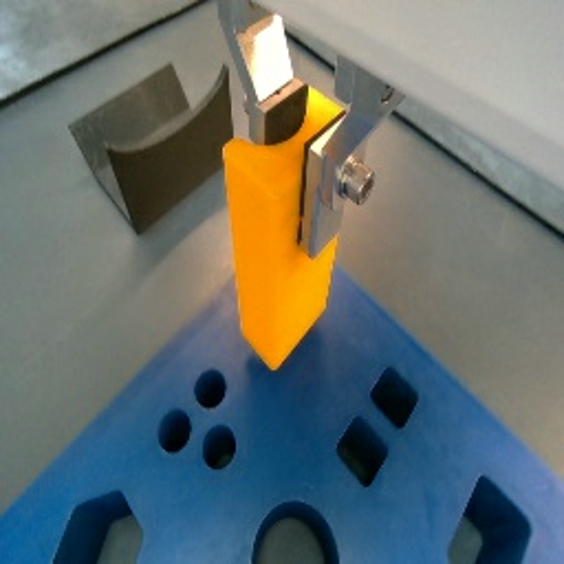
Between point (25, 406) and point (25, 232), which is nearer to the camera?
point (25, 406)

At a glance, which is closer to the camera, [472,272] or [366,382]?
[366,382]

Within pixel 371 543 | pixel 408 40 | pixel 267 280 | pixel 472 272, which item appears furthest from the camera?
pixel 472 272

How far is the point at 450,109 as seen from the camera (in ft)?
0.22

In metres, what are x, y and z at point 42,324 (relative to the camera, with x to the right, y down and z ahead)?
(-0.187, 0.025, 0.275)

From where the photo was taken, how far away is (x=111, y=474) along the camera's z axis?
182mm

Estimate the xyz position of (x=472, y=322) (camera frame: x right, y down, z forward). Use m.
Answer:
(0.164, 0.024, 0.286)

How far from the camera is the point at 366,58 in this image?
2.90 inches

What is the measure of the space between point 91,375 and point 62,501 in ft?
0.31

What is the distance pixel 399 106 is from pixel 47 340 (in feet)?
1.30

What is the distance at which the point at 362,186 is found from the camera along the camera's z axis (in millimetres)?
111

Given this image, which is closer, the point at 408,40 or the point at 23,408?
the point at 408,40

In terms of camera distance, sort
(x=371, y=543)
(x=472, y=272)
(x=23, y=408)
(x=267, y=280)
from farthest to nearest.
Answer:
1. (x=472, y=272)
2. (x=23, y=408)
3. (x=371, y=543)
4. (x=267, y=280)

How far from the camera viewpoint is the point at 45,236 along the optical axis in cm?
31.4

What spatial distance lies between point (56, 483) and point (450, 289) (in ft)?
0.99

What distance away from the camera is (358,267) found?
30.7 centimetres

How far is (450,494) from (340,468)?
59 millimetres

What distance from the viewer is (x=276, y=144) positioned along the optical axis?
0.425 ft

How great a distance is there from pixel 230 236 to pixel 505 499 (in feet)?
0.80

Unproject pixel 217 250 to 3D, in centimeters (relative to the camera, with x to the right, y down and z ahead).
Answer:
(-5.3, -2.3, 31.2)

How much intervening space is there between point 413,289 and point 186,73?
334 millimetres

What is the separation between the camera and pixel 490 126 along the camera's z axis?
62mm

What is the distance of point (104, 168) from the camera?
0.35 metres
